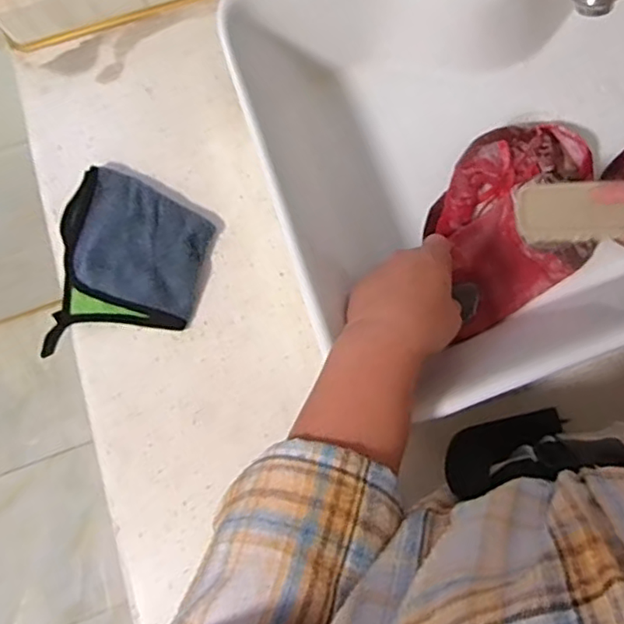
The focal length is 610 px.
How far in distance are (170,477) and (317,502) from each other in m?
0.241

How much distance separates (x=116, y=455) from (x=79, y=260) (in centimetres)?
16.7

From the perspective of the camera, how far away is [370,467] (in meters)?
0.339

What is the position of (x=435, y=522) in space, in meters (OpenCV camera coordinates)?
(0.069, 0.111, 0.345)

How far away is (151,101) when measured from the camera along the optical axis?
0.595m

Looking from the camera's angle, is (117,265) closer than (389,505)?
No

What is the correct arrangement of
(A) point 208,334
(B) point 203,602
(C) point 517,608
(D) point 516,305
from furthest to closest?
(A) point 208,334, (D) point 516,305, (B) point 203,602, (C) point 517,608

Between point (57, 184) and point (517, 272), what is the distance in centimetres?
42.5

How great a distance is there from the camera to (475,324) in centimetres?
47.8

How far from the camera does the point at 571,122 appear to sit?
53.0 cm

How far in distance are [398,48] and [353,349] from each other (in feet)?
0.985

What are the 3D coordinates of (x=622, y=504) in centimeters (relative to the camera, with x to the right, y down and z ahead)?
(13.0, 7.9, 25.2)

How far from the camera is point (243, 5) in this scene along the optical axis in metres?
0.460

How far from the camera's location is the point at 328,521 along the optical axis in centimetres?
32.5

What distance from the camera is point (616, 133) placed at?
0.517 meters

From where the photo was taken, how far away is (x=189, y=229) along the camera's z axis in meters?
0.554

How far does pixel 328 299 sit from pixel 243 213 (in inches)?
6.94

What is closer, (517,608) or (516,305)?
(517,608)

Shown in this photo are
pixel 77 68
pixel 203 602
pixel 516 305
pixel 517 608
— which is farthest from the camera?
pixel 77 68

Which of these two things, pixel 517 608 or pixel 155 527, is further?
pixel 155 527

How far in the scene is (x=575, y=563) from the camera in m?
0.218

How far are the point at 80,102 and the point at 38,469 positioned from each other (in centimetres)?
98.1

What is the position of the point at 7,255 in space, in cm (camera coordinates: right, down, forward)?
(-49.0, -10.3, 108.1)
